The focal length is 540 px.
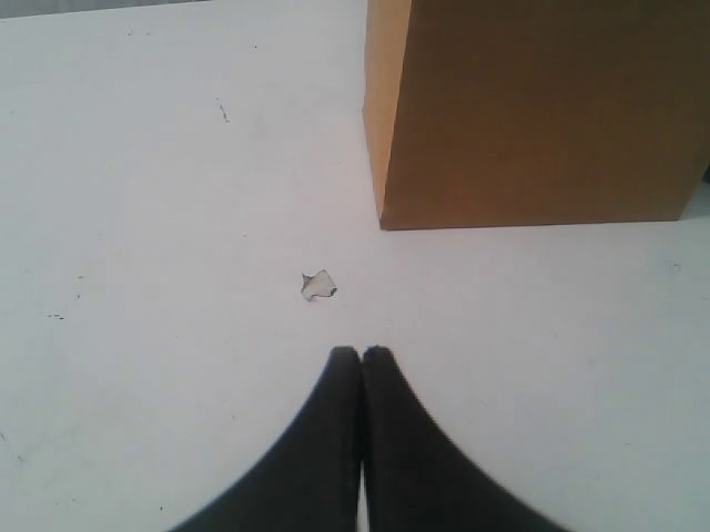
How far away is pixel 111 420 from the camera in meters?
0.268

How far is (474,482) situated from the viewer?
7.0 cm

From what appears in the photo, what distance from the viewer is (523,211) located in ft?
1.205

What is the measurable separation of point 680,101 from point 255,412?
28.2 centimetres

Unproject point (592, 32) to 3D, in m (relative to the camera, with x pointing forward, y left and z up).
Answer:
(0.269, -0.117, 0.102)

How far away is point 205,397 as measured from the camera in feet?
0.914

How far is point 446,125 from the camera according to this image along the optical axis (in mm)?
308

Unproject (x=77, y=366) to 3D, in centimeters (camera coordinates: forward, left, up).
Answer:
(29.2, 14.6, -6.6)

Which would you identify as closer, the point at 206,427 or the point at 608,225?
the point at 206,427

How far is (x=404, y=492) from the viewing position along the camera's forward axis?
6.6 centimetres

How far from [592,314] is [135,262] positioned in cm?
28.4

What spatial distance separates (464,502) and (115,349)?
277mm

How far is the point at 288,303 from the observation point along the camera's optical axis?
32.7 cm

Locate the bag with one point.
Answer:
(533, 111)

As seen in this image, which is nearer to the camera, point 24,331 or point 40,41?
point 24,331

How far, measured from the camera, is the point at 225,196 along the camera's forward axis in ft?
1.337

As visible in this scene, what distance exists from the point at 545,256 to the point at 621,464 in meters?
0.142

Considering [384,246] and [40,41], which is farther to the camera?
[40,41]
